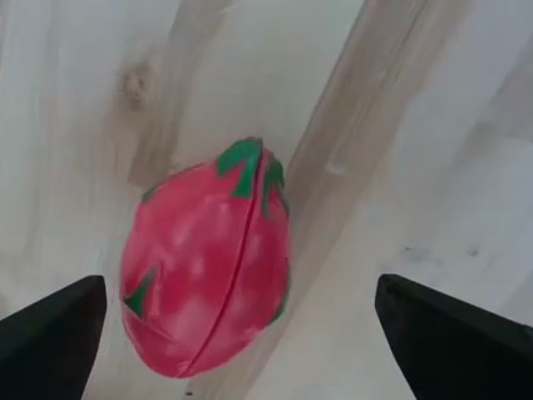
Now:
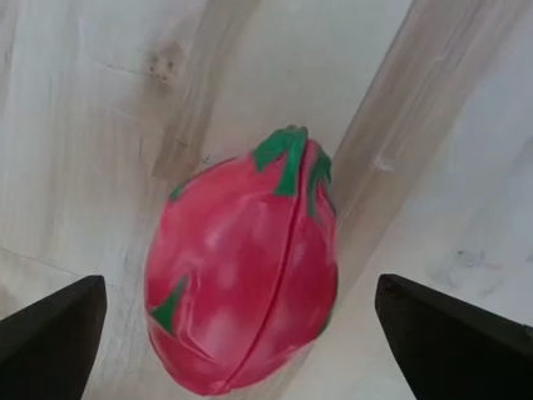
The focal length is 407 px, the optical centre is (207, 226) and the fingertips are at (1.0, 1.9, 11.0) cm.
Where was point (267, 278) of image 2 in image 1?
[226, 270]
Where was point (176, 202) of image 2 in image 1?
[147, 204]
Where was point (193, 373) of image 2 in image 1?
[162, 356]
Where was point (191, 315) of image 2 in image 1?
[159, 302]
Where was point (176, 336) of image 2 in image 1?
[147, 322]
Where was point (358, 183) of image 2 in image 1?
[313, 186]
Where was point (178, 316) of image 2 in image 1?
[149, 304]
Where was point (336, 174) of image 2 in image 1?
[291, 178]
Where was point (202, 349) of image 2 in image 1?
[170, 333]
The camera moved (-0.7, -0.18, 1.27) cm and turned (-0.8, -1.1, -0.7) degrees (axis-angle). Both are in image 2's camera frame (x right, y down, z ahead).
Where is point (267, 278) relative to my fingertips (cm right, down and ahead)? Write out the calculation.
Match in image 1: (226, 270)
Lens distortion: small
Without the rotation = (226, 270) rotated by (0.8, 1.1, 0.7) degrees = (233, 265)
Disparity in x = 233 - 267 = -34 px
Pixels from centre = 233 - 207 = 26 px
Depth = (focal length * move right - pixels from centre * move ahead) / disparity = (407 * (-0.7) - 26 * 1.27) / (-34) = (-284.9 - 33.02) / (-34) = -317.92 / (-34) = 9.4 cm
Right of the camera = (x - centre x) * depth / focal length = (267 - 207) * 9.4 / 407 = 1.4 cm
Down from the camera = (y - centre y) * depth / focal length = (278 - 226) * 9.4 / 407 = 1.2 cm
Offset = (right, down, depth) - fingertips = (1.4, 1.2, 9.4) - (1.0, 1.9, 11.0) = (0.4, -0.7, -1.6) cm
Between the fingers? maybe
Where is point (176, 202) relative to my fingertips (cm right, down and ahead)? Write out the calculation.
Match in image 1: (147, 204)
Lens distortion: small
Without the rotation = (147, 204) rotated by (0.8, 1.1, 0.7) degrees = (155, 198)
Disparity in x = 155 - 176 = -21 px
Pixels from centre = 155 - 207 = -52 px
Depth = (focal length * move right - pixels from centre * move ahead) / disparity = (407 * (-0.7) - (-52) * 1.27) / (-21) = (-284.9 - (-66.04)) / (-21) = -218.86 / (-21) = 10.4 cm
Right of the camera = (x - centre x) * depth / focal length = (176 - 207) * 10.4 / 407 = -0.8 cm
Down from the camera = (y - centre y) * depth / focal length = (202 - 226) * 10.4 / 407 = -0.6 cm
Offset = (right, down, depth) - fingertips = (-0.8, -0.6, 10.4) - (1.0, 1.9, 11.0) = (-1.8, -2.5, -0.6) cm
Between the fingers? no
